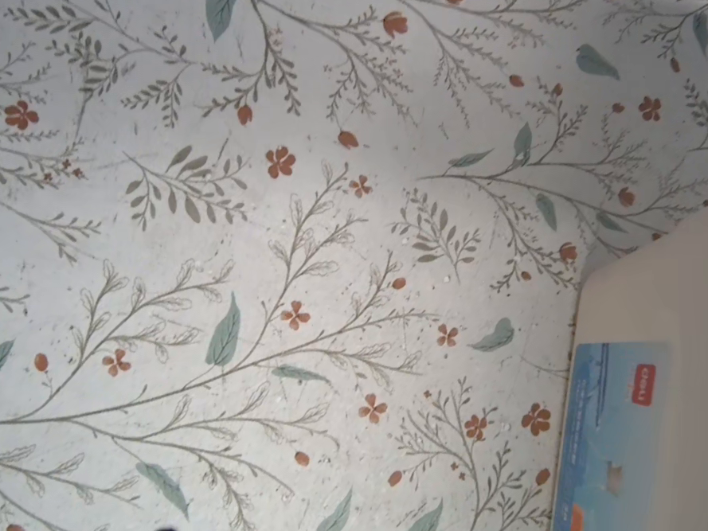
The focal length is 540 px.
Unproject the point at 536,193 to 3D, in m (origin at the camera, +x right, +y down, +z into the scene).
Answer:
(0.112, -0.041, 0.310)

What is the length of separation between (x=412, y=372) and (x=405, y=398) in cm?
1.4

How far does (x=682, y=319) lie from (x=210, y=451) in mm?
229

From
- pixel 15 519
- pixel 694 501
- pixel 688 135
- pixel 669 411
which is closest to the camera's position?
pixel 694 501

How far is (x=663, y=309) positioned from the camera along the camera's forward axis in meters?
0.189

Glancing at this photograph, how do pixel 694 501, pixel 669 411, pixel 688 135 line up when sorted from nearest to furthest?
pixel 694 501 < pixel 669 411 < pixel 688 135

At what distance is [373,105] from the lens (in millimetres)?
314

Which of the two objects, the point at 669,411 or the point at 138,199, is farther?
the point at 138,199

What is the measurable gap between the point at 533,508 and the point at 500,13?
27.8 centimetres

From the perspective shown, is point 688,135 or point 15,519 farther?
point 688,135

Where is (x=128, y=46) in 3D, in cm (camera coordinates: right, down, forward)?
(-11.7, -11.1, 31.4)

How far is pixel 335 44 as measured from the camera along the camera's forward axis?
1.043ft

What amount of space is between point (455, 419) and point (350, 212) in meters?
0.122

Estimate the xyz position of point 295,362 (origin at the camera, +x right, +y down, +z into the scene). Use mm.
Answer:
(-28, 48, 295)

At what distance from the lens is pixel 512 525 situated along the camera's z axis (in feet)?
0.941

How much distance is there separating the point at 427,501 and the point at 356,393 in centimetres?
6.6

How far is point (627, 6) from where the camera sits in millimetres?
327

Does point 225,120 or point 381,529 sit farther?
point 225,120

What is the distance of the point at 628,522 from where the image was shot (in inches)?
7.54

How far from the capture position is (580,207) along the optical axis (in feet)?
1.016

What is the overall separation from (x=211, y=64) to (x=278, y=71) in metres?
0.036

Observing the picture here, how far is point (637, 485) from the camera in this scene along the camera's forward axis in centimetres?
18.8

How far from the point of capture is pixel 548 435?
0.293 metres
